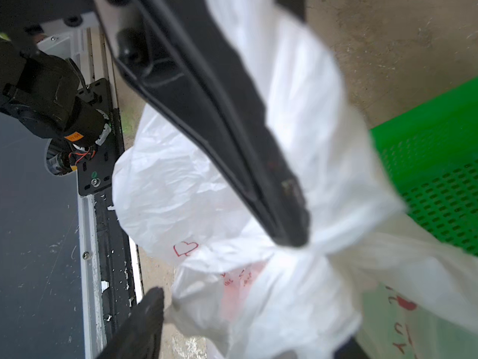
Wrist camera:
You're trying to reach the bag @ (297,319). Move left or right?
Right.
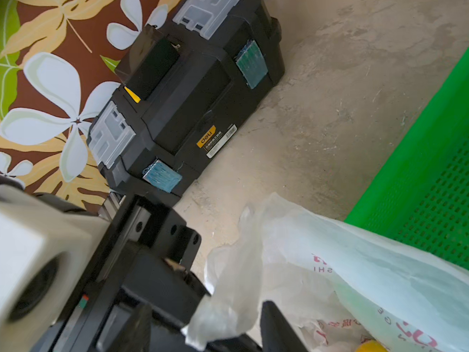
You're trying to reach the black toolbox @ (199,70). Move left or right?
Left.
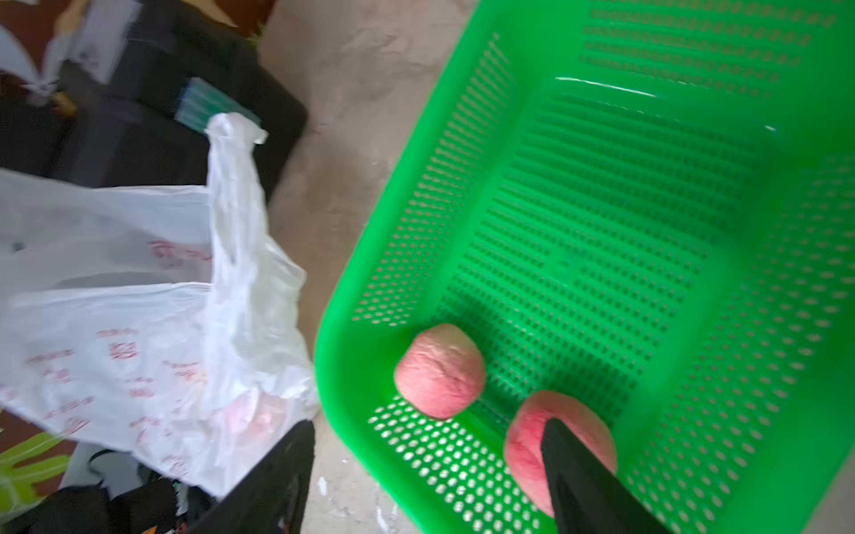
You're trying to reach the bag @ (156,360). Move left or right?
Left.
